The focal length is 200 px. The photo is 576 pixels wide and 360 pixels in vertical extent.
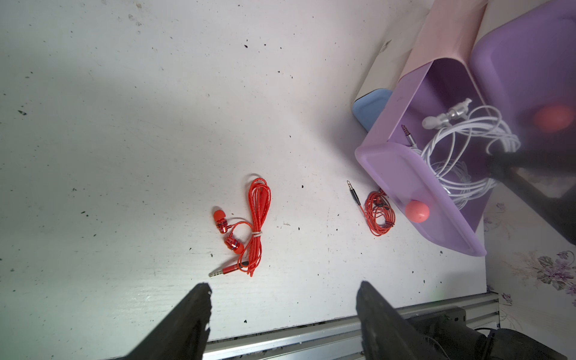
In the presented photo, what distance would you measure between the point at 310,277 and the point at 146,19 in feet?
1.097

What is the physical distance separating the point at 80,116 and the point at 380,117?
11.48 inches

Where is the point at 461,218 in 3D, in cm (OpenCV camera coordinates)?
(18.1, 3.9, 20.6)

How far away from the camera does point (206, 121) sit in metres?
0.224

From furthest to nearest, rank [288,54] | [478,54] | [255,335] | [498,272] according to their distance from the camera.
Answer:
[498,272], [288,54], [255,335], [478,54]

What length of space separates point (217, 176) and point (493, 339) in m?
0.501

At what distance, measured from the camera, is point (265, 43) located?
26.7cm

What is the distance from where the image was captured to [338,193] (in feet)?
1.008

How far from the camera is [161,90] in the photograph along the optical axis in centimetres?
20.5

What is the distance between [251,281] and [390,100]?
25.3 cm

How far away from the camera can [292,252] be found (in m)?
0.263

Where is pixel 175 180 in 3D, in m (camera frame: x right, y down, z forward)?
(-0.110, 0.003, 0.205)

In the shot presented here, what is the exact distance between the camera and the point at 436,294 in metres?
0.417

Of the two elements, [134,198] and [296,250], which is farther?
[296,250]

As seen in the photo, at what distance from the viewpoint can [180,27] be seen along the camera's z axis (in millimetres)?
219

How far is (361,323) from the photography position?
92 mm

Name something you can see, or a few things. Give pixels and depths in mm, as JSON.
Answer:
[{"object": "pink knob", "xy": [417, 210], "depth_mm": 226}, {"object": "table", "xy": [125, 125], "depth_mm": 189}]

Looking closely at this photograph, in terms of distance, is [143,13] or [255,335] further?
[255,335]
